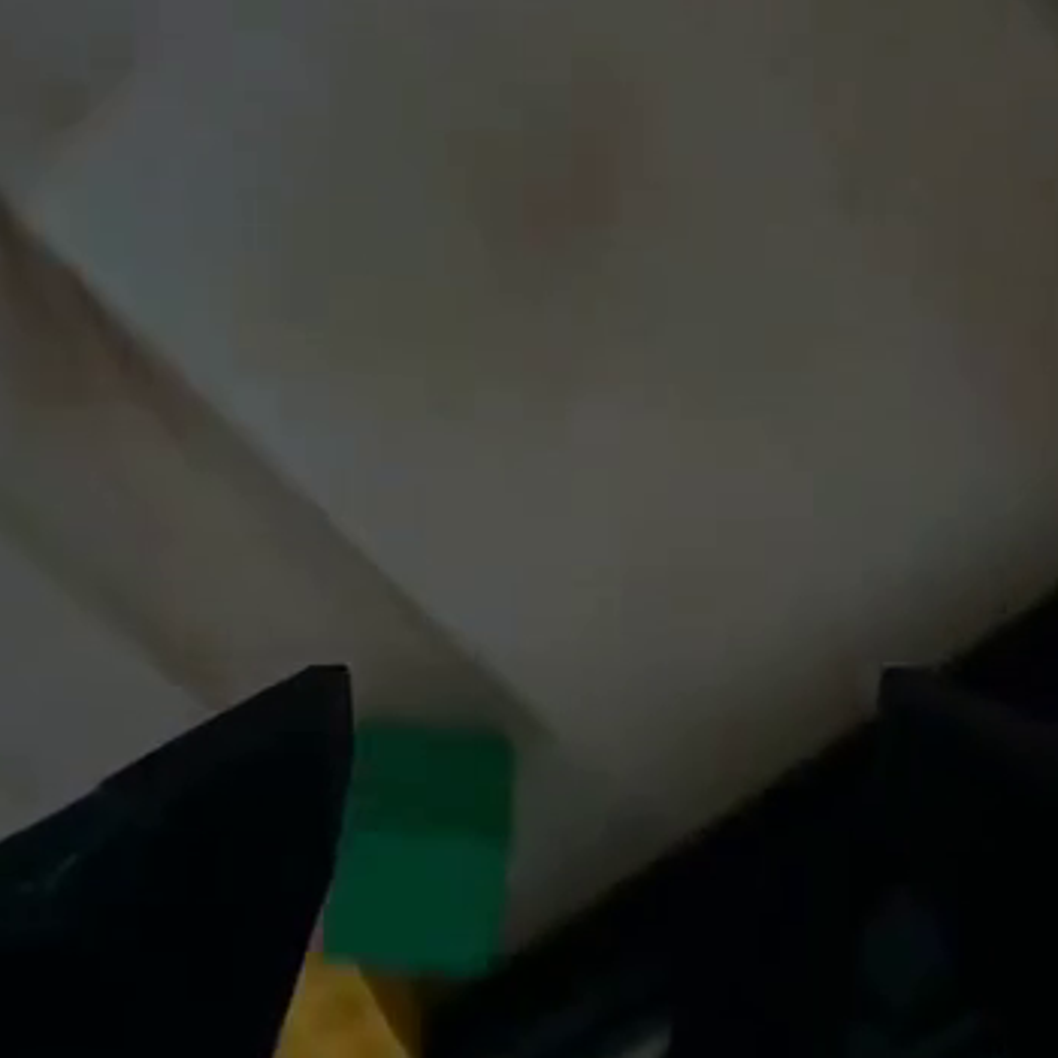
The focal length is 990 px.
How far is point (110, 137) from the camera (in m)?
0.145
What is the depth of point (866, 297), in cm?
15.5
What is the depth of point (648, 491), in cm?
16.9
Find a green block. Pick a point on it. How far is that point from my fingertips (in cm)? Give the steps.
Where the fingertips would meet: pixel (629, 703), depth: about 10.9 cm
Green block: pixel (412, 920), depth: about 16.8 cm
Forward = object depth - fingertip depth = 16.8 - 10.9 = 5.9 cm
Right of the fingertips: about -3.1 cm
Down from the fingertips: about 4.7 cm
Distance = sqrt(forward^2 + right^2 + down^2) = sqrt(5.9^2 + (-3.1)^2 + 4.7^2) = 8.2 cm
